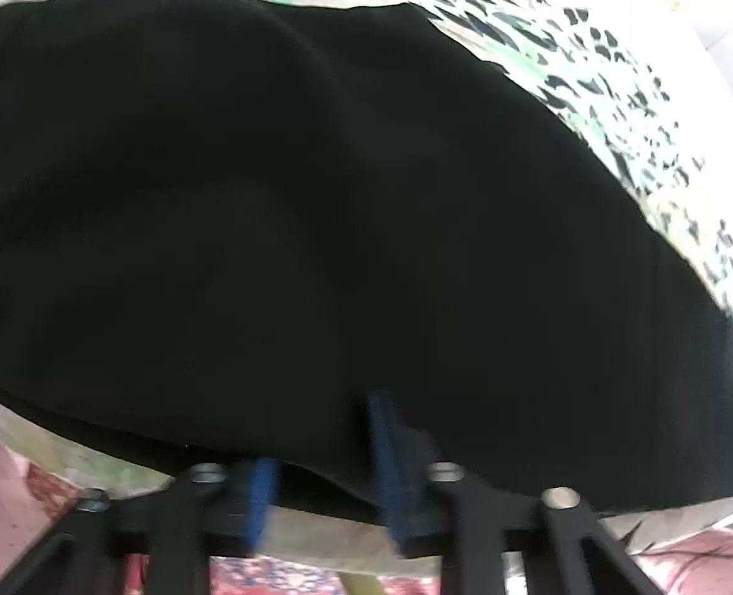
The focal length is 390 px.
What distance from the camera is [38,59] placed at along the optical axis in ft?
0.32

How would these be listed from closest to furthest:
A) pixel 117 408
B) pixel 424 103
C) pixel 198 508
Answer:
pixel 198 508 < pixel 117 408 < pixel 424 103

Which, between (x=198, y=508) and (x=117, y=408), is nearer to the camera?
(x=198, y=508)

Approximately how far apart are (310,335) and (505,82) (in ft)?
0.55

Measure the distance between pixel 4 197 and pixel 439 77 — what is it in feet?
0.63

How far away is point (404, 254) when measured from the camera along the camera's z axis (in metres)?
0.14

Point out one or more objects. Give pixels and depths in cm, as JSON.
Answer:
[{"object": "black pants", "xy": [264, 234], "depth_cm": 11.9}]

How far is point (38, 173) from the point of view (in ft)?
0.30

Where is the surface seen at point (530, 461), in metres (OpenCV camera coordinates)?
(0.070, 0.068, 0.143)

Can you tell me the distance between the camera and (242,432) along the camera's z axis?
3.81 inches

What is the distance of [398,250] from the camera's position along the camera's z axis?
13.6cm

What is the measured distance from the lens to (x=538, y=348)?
153 mm

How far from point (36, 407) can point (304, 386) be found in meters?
0.09

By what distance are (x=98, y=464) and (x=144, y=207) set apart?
3.64 inches

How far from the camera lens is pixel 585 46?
32.9cm

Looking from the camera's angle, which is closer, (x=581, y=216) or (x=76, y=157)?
(x=76, y=157)

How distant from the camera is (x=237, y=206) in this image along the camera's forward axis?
0.12m

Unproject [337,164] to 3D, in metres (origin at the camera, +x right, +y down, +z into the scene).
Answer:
(-0.010, -0.048, 0.133)
